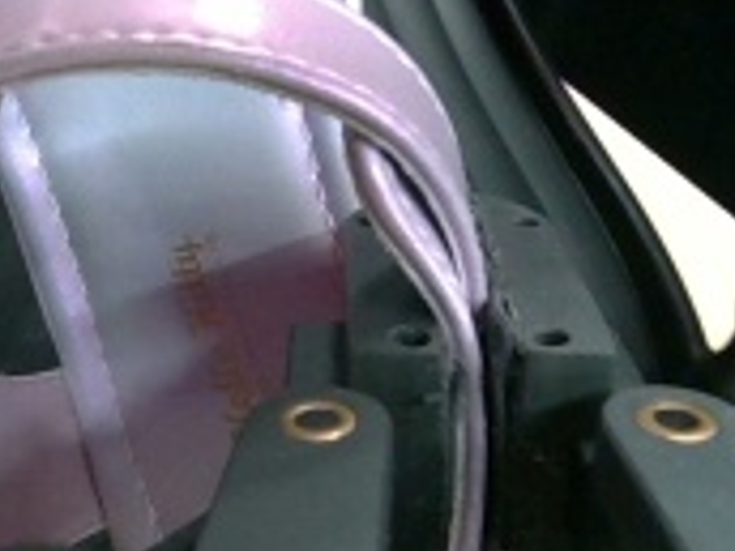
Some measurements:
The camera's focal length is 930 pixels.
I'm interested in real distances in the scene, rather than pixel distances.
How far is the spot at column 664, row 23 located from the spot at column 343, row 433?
A string stretched from the spot at column 664, row 23 to the spot at column 343, row 433 would measure 138.0 cm.
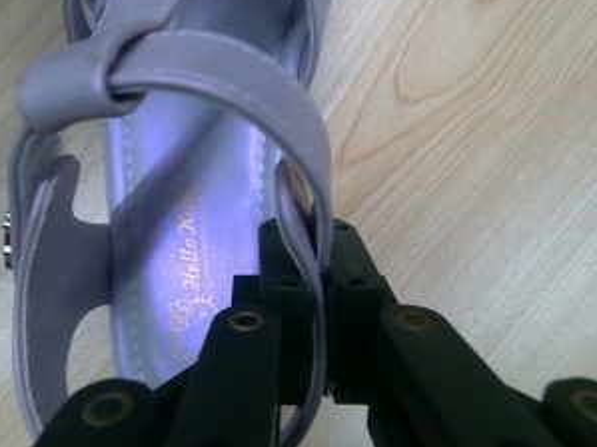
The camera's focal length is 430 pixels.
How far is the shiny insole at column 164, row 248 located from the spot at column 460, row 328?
A string stretched from the shiny insole at column 164, row 248 to the spot at column 460, row 328 would measure 9.2 cm.
